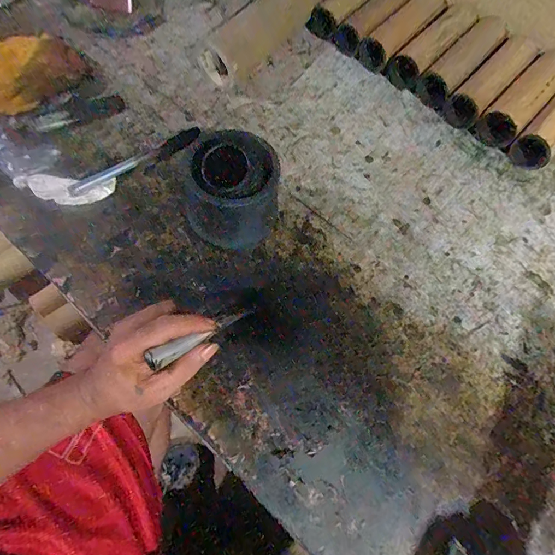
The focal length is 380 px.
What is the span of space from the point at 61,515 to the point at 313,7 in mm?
765

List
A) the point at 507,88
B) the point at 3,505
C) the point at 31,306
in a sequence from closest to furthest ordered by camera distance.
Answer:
the point at 3,505
the point at 507,88
the point at 31,306

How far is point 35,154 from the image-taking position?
48.5 centimetres

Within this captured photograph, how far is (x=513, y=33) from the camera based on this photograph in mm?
581

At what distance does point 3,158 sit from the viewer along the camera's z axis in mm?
473

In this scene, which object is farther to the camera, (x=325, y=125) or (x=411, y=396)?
(x=325, y=125)

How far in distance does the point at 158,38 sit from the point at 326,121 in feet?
1.014

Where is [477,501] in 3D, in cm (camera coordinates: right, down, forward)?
(19.7, 22.2, 37.1)

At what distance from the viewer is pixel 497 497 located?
374 mm

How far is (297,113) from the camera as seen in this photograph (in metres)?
0.562

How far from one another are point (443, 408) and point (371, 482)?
0.110 m

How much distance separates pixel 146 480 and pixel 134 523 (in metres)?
0.047

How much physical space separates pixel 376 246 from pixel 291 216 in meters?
0.116

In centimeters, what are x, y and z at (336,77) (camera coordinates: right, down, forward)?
(9.5, -31.9, 59.9)

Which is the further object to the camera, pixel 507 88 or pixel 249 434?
pixel 507 88

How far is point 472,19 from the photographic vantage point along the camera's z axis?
1.921ft

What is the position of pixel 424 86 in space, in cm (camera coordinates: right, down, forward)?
(22.8, -29.5, 58.0)

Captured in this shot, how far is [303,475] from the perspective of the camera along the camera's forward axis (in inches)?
14.62

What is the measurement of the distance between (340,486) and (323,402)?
80mm

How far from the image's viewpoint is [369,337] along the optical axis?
0.432 metres

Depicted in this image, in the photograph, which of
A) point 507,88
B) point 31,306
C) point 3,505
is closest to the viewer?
point 3,505

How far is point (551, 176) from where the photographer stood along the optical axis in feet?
1.759

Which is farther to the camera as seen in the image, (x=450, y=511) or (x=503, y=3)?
(x=503, y=3)
